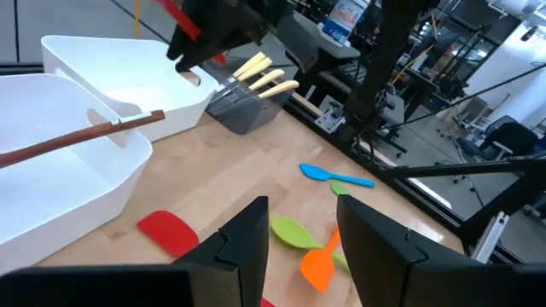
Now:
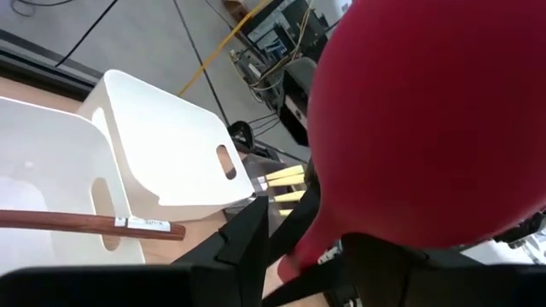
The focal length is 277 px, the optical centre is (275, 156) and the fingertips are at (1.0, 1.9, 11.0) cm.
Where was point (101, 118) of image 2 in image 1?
[62, 73]
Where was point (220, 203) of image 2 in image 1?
[196, 102]
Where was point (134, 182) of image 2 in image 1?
[114, 101]
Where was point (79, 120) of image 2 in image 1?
[46, 76]
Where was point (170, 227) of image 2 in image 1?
[151, 113]
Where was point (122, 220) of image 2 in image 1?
[116, 121]
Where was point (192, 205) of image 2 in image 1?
[172, 109]
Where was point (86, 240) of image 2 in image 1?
[99, 145]
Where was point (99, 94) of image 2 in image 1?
[49, 58]
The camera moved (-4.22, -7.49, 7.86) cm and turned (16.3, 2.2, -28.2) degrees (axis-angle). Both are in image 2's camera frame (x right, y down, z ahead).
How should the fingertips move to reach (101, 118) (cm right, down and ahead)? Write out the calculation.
Same point in image 1: (62, 73)
Lens distortion: small
Without the rotation = (62, 73) rotated by (-16.3, -2.2, 28.2) degrees = (108, 64)
Shift in y = 64 - 118 = -54 px
Pixels from centre = 64 - 156 = -92 px
Depth = (focal length * move down - pixels from centre * move ahead) / shift = (277 * (-7.49) - (-92) * 7.86) / (-54) = (-2074.73 - (-723.12)) / (-54) = -1351.61 / (-54) = 25.0 cm
Right of the camera ~ -15.9 cm
Down from the camera ~ -3.4 cm
Offset = (right, down, depth) - fingertips = (-15.9, -3.4, 25.0) - (1.0, 1.9, 11.0) = (-16.9, -5.3, 14.0) cm
If I closed now, would that point be between the fingertips? no
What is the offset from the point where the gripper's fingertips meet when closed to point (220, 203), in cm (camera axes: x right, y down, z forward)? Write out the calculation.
Same point in image 1: (196, 102)
Lens distortion: small
Without the rotation = (196, 102) rotated by (-16.3, -2.2, 28.2) degrees = (203, 146)
Shift in y = 146 - 203 = -57 px
Pixels from centre = 146 - 156 = -10 px
Depth = (focal length * move down - pixels from centre * move ahead) / shift = (277 * (-7.49) - (-10) * 7.86) / (-57) = (-2074.73 - (-78.6)) / (-57) = -1996.13 / (-57) = 35.0 cm
Right of the camera = (x - centre x) * depth / focal length = (220 - 275) * 35.0 / 277 = -6.9 cm
Down from the camera = (y - centre y) * depth / focal length = (203 - 156) * 35.0 / 277 = 5.9 cm
Offset = (right, down, depth) - fingertips = (-6.9, 5.9, 35.0) - (1.0, 1.9, 11.0) = (-7.9, 4.0, 24.0) cm
If I closed now, would that point be between the fingertips? no
